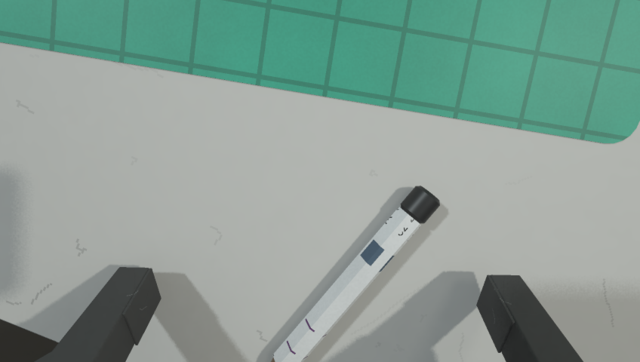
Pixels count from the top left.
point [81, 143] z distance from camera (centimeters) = 11
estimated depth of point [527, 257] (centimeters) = 11
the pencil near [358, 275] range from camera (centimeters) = 10
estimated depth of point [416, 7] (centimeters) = 10
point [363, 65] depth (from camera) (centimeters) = 10
